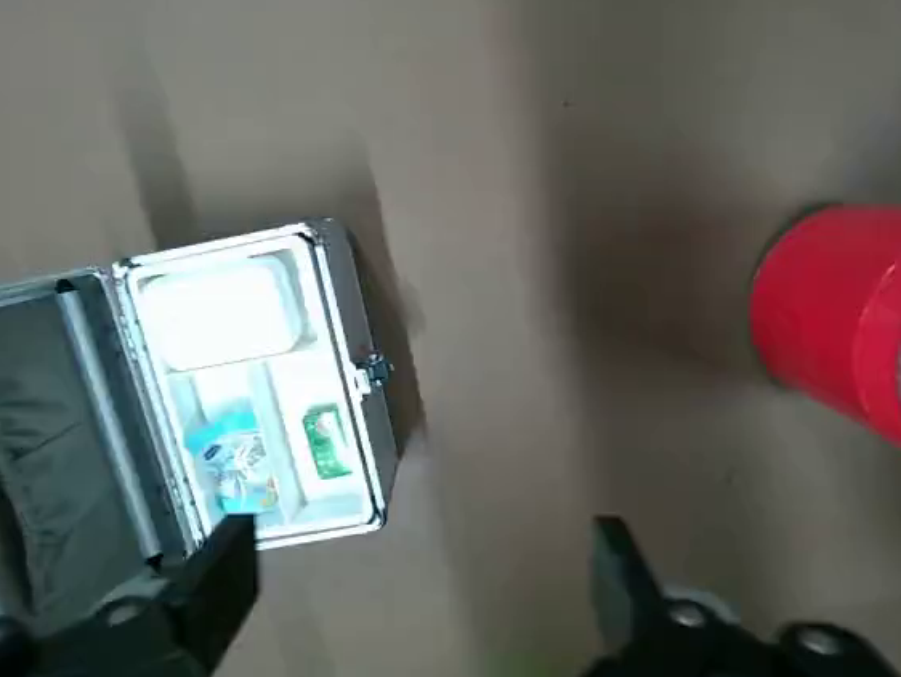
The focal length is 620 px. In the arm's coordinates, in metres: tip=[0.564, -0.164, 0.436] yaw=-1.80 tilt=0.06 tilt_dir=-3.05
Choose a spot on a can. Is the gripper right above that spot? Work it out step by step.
Can: pixel (863, 287)
Spot straight below the gripper: (452, 298)
Offset right in the picture ≈ 0.296 m
Offset up in the picture ≈ 0.026 m
Picture right, in the arm's axes = (cos(yaw), sin(yaw)) = (cos(-1.80), sin(-1.80)) = (-0.227, -0.974)
Picture up, in the arm's axes = (-sin(yaw), cos(yaw)) = (0.974, -0.227)
Move = offset right × picture right + offset up × picture up = 0.296 × (-0.227, -0.974) + 0.026 × (0.974, -0.227) = (-0.042, -0.294) m
New position = tip + move = (0.564, -0.164) + (-0.042, -0.294) = (0.522, -0.458) m
Distance to move = √((-0.042)² + (-0.294)²) = 0.297 m
Lined up (within 0.02 m)? 0.297 ≥ 0.02, so no
